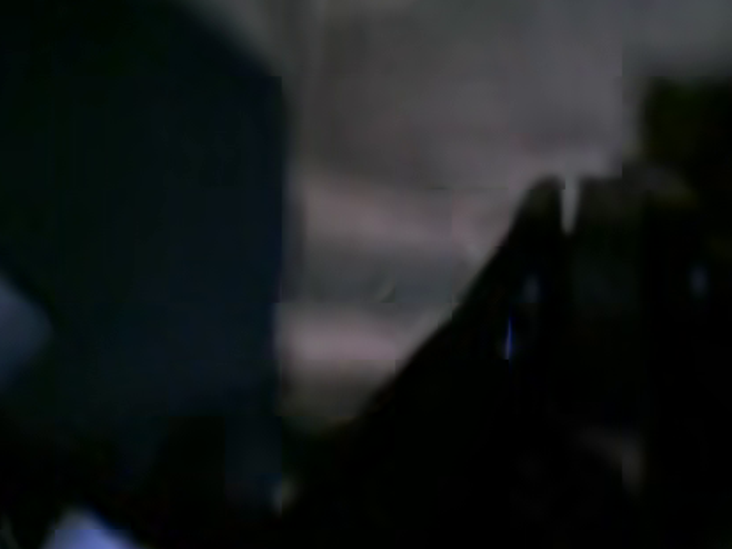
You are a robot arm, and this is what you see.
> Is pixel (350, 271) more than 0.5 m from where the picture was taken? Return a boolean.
False
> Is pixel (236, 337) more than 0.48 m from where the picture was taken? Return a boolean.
False
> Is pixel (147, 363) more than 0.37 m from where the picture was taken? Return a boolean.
False
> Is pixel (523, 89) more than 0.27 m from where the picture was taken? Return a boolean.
False
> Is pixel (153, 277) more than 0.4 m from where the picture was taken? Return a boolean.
False
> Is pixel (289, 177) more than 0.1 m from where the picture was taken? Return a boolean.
True
